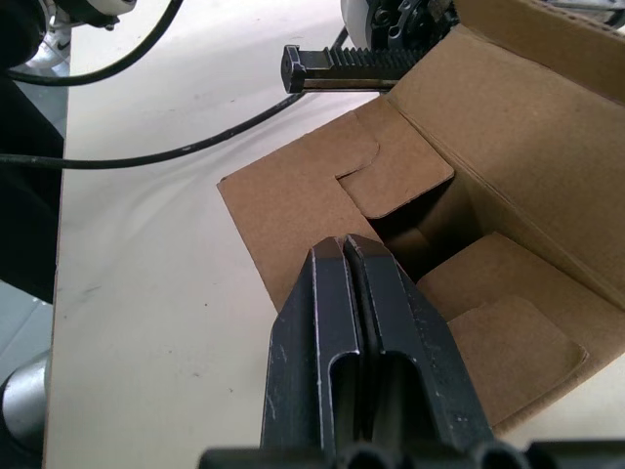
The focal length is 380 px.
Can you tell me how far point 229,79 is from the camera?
26.5cm

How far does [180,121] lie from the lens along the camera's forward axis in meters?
0.247

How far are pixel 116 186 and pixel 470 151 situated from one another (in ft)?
0.652

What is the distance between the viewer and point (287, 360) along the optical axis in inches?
2.37

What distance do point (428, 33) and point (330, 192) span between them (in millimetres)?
84

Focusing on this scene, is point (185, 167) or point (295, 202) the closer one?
point (295, 202)

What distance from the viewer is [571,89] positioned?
8.8 cm

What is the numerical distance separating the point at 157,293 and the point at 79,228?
0.244 feet

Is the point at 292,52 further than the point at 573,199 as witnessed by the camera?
Yes

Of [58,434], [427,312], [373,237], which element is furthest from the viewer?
[58,434]

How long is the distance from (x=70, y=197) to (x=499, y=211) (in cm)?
23.1

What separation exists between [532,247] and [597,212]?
0.051 ft

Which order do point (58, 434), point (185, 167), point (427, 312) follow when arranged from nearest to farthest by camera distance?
point (427, 312), point (58, 434), point (185, 167)

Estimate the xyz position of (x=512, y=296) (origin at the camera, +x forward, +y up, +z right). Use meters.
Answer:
(0.087, -0.014, 0.046)

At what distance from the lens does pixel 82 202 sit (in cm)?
22.2

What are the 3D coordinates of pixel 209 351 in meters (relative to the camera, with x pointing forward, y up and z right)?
(0.154, -0.047, -0.041)

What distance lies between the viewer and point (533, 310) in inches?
3.31

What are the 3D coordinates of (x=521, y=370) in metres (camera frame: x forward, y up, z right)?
(0.078, -0.028, 0.043)

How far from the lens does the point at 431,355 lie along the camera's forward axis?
0.061m

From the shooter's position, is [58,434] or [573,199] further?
[58,434]

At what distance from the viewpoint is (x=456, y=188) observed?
11.2cm

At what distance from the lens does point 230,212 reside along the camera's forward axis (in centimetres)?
11.6
